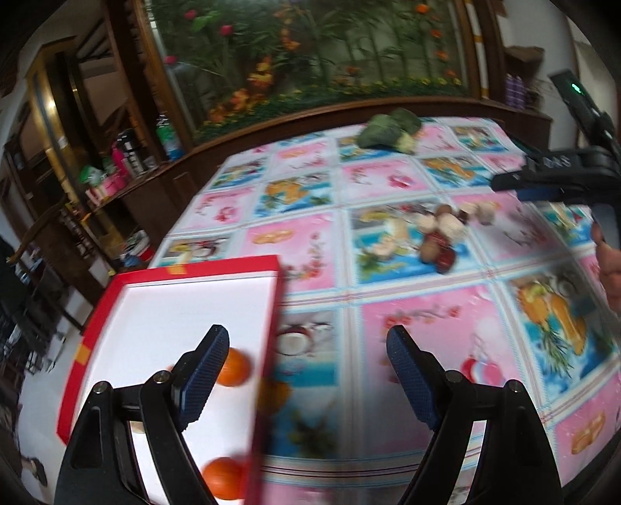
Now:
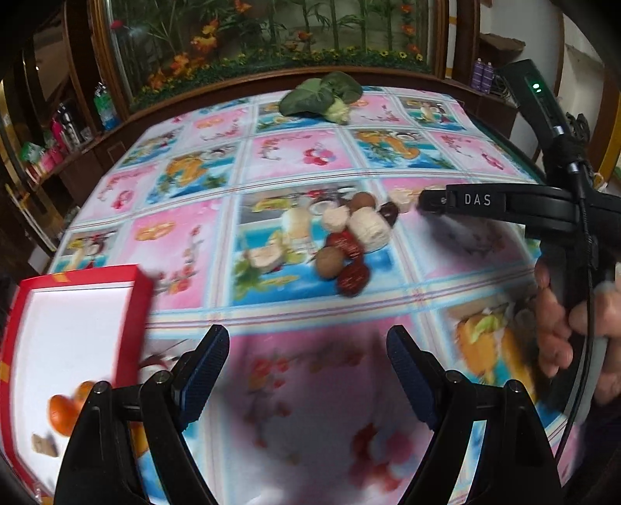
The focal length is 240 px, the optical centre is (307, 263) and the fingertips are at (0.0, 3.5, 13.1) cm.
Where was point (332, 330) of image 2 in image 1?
[437, 295]
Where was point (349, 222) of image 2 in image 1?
[437, 225]
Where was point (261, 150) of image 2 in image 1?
[351, 176]
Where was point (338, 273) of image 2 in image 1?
[436, 259]
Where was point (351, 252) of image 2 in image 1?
[443, 245]
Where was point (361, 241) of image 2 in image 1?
[448, 237]
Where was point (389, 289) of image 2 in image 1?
[469, 268]
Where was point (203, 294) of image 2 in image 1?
[334, 278]
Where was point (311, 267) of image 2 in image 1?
[415, 256]
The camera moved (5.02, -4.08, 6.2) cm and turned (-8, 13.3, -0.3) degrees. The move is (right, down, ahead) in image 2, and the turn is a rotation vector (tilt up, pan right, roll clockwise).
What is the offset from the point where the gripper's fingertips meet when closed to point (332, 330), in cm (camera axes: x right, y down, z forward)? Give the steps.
In image 1: (437, 295)
Lens distortion: noticeable, but triangulation still works here
With the camera's turn undone = (437, 295) rotated by (8, -13.3, 0.3) degrees = (371, 260)
Parallax in y = 260 - 330 = -70 px
Pixels from centre = 260 - 263 = -3 px
Depth = (focal length * move down - pixels from centre * move ahead) / parallax = (240 * (-4.08) - (-3) * 6.2) / (-70) = (-979.2 - (-18.6)) / (-70) = -960.6 / (-70) = 13.7 cm
Right of the camera ~ 1.5 cm
Down from the camera ~ 4.0 cm
From the fingertips = (right, down, depth) - fingertips = (1.5, 4.0, 13.7) - (0.0, 3.5, 13.1) = (1.5, 0.5, 0.6) cm
Would closing now pinch that exact spot? yes
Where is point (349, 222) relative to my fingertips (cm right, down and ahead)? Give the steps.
In image 1: (437, 225)
Lens distortion: too large to triangulate
Depth ~ 17.7 cm
Right of the camera = (x - centre x) * depth / focal length = (349 - 307) * 17.7 / 240 = 3.1 cm
Down from the camera = (y - centre y) * depth / focal length = (222 - 263) * 17.7 / 240 = -3.0 cm
From the fingertips = (right, down, depth) - fingertips = (3.1, -3.0, 17.7) - (0.0, 3.5, 13.1) = (3.1, -6.5, 4.6) cm
Would closing now pinch that exact spot? no
